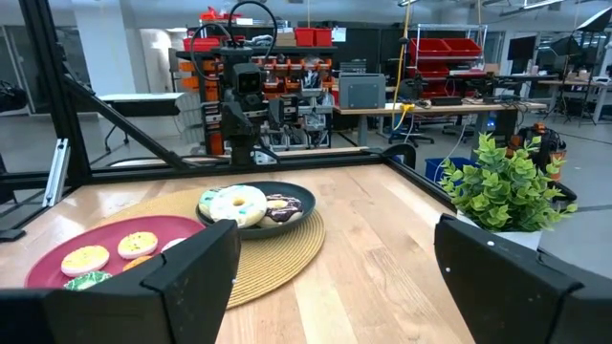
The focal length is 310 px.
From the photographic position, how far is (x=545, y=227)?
34.1 centimetres

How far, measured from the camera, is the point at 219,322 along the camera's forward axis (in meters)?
0.086

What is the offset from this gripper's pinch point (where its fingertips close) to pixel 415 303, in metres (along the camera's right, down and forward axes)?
(0.106, 0.122, 0.224)

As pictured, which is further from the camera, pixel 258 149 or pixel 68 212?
pixel 258 149

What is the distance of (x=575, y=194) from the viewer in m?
2.514

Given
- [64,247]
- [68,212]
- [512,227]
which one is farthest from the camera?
[68,212]

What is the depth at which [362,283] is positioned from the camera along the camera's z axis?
366 mm

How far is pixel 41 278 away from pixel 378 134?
3602 millimetres

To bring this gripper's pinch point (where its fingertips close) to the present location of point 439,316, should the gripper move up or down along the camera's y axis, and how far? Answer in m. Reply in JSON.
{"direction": "down", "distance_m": 0.128}

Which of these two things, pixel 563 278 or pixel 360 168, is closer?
pixel 563 278

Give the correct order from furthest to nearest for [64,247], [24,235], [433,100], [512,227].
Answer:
[433,100] > [24,235] > [64,247] > [512,227]

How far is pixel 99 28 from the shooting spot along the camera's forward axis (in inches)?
160.73

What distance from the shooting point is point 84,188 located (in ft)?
2.289

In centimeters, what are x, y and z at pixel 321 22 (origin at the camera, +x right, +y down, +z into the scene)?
(19.0, -200.9, 410.6)

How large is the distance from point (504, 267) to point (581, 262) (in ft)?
7.507

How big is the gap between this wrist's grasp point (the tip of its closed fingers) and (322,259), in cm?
31.5

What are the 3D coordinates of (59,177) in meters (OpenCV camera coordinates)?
(-0.515, 0.008, 0.637)

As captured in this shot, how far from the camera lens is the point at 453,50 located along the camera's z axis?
11.474 ft

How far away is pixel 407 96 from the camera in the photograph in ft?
9.971

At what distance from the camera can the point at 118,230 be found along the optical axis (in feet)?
1.518

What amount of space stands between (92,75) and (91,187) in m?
4.553

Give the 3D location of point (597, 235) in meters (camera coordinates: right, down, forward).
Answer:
(1.889, 0.406, 2.004)

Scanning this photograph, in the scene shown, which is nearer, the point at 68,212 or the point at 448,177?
the point at 448,177

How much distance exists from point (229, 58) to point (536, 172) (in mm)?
530

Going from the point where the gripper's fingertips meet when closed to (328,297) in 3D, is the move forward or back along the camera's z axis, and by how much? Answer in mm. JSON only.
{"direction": "forward", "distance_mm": 232}

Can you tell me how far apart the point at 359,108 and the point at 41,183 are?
2065mm

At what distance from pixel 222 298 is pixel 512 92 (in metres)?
4.344
